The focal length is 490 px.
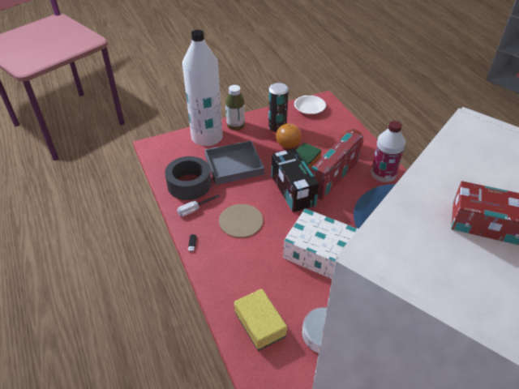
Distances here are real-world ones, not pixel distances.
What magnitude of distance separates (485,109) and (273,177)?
73.18 inches

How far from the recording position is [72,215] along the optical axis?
2.09 meters

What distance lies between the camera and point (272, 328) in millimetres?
921

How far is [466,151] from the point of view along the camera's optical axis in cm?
67.0

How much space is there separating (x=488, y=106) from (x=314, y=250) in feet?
6.77

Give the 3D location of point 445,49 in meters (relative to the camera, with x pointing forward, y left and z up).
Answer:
(3.091, -1.166, 0.912)

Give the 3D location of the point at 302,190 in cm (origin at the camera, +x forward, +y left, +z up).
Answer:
(114.1, -10.0, 0.8)

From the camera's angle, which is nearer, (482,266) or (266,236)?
(482,266)

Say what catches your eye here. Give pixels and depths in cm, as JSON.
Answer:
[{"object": "box", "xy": [294, 180], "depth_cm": 115.1}, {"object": "coaster", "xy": [241, 220], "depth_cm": 115.9}]

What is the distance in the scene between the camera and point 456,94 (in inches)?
107.68

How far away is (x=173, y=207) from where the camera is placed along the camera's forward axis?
3.917ft

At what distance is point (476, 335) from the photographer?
475mm

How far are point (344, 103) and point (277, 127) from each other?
4.544ft

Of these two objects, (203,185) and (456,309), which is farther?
(203,185)

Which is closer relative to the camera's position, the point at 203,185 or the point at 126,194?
the point at 203,185

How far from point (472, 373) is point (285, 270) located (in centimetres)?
58.5

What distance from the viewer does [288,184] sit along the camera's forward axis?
3.805ft

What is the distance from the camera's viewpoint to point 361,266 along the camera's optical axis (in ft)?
1.75
